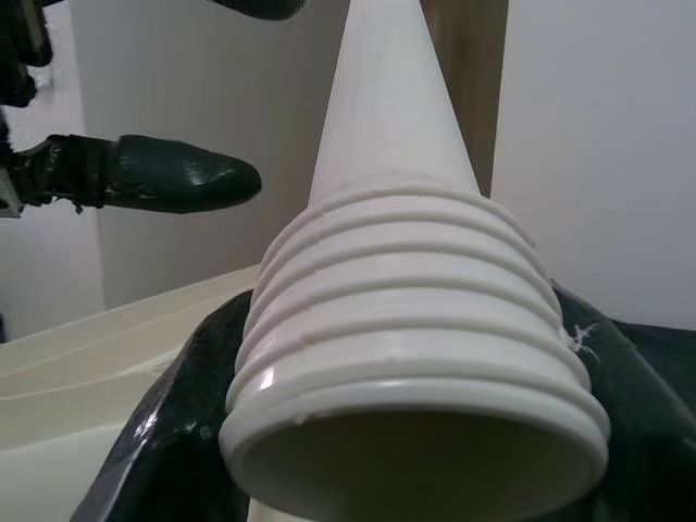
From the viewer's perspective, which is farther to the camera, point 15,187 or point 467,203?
point 15,187

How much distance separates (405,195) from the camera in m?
0.061

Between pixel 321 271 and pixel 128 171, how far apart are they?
111mm

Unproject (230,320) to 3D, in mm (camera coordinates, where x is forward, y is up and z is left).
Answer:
(70, -10, 19)

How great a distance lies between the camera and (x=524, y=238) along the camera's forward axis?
6.6cm

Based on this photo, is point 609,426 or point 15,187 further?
point 15,187

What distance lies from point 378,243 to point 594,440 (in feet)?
0.118

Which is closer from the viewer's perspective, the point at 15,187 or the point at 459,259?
the point at 459,259

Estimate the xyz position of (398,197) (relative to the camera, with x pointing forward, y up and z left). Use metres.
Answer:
(0.061, 0.008, -0.007)

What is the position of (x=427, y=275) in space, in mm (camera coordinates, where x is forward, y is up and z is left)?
(54, -2, -10)

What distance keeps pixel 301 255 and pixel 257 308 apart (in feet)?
0.034

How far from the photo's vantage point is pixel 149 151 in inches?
5.75

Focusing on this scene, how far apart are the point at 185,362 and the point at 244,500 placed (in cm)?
2.1

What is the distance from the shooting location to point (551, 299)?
2.42 inches

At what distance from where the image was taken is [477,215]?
0.061 meters

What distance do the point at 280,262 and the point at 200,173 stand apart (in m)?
0.098

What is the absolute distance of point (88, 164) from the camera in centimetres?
13.8

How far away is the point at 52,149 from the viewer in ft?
0.437

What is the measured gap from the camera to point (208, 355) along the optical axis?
2.55 inches

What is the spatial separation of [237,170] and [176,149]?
2.1 centimetres

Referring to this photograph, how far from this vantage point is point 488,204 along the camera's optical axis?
2.48 inches
